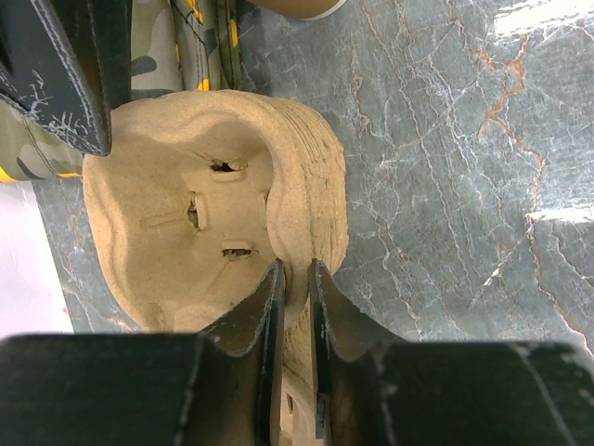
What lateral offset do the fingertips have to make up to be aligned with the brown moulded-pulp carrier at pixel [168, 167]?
That's 6.3 cm to the left.
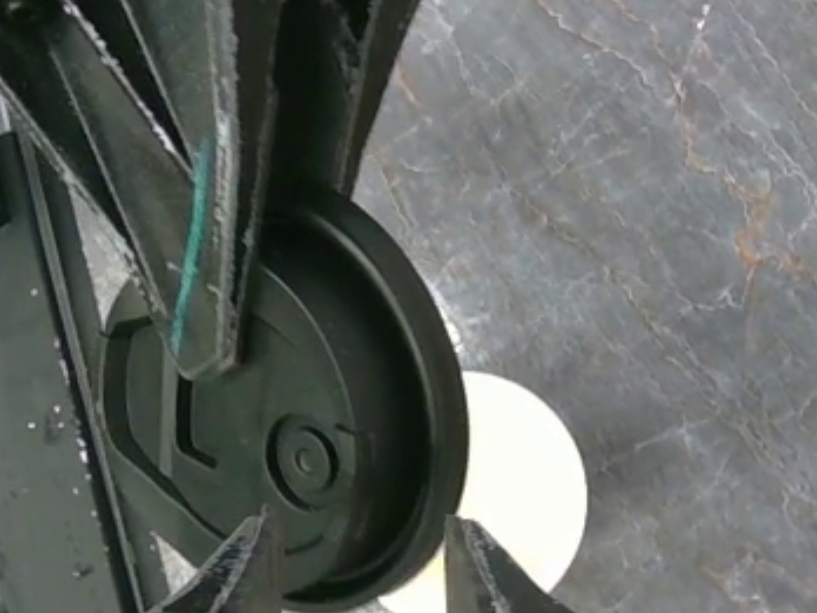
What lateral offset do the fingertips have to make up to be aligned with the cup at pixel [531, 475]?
That's 5.7 cm to the right.
